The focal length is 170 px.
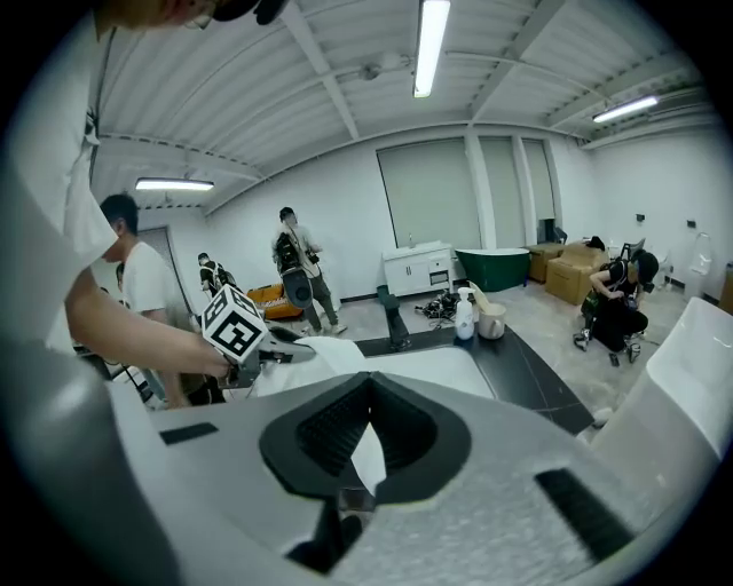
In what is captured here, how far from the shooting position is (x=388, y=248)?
9.826 feet

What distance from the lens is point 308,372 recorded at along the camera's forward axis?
11.62 inches

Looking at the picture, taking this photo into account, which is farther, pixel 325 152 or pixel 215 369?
pixel 325 152

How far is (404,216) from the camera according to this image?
2872mm

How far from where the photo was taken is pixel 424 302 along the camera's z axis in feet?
8.411

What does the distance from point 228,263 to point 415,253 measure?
167.00 inches

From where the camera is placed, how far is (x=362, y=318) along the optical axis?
2.566 metres

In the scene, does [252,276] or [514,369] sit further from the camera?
[252,276]

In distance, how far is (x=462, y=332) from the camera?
51.6cm

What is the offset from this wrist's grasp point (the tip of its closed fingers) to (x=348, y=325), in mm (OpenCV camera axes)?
(-266, 471, 2344)

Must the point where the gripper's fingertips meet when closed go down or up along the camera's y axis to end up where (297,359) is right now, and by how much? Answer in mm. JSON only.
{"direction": "down", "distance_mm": 76}

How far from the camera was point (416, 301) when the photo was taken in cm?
268.1

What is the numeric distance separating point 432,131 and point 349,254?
104.20 inches

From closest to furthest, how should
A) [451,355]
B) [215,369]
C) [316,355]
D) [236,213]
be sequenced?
1. [215,369]
2. [316,355]
3. [451,355]
4. [236,213]

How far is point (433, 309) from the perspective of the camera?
2.116 metres

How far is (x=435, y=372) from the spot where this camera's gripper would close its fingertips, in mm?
448

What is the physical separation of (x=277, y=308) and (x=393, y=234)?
8.101ft

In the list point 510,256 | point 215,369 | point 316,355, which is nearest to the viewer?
point 215,369

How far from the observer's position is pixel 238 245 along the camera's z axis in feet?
11.133

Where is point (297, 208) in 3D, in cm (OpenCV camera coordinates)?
(-133.2, -151.3, 299.2)

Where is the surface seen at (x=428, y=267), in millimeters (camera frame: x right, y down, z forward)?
(896, -320, 2475)

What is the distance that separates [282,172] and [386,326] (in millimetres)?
3384

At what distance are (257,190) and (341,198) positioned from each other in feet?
6.170

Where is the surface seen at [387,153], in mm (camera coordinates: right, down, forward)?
(343, -2348, 2578)

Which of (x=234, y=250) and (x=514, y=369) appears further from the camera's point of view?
(x=234, y=250)

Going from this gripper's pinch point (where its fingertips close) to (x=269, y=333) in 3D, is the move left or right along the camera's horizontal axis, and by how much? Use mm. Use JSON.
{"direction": "left", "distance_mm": 162}

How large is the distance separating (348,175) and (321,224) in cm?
100.1
